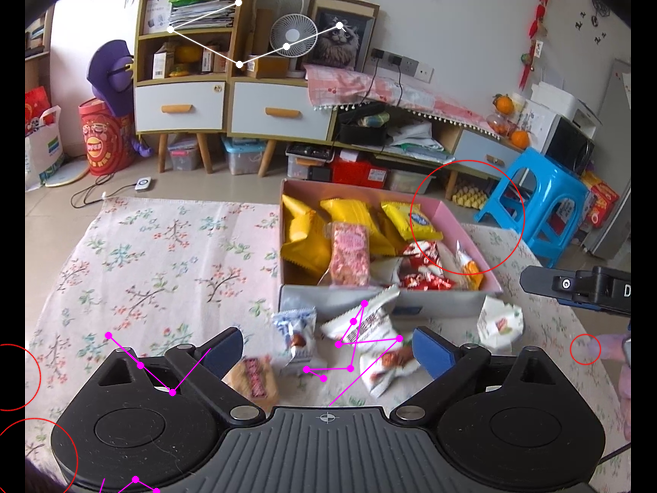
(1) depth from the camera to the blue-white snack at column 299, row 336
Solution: 23.2 cm
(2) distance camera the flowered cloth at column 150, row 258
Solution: 28.4 cm
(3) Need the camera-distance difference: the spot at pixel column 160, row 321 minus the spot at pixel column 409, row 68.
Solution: -81.3 cm
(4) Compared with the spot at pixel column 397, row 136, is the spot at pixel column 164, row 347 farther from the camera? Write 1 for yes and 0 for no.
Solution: 0
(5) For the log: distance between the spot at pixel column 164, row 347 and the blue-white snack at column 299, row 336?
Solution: 12.5 cm
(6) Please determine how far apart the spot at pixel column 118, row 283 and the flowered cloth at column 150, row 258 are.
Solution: 5.1 cm
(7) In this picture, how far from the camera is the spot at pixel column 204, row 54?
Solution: 80.0 cm
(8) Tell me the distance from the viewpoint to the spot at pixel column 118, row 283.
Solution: 24.8 cm
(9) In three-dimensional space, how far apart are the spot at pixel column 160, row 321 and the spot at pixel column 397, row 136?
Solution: 108.4 cm
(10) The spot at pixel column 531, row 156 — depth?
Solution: 89.9 cm
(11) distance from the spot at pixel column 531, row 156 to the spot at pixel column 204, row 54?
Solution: 138.4 cm
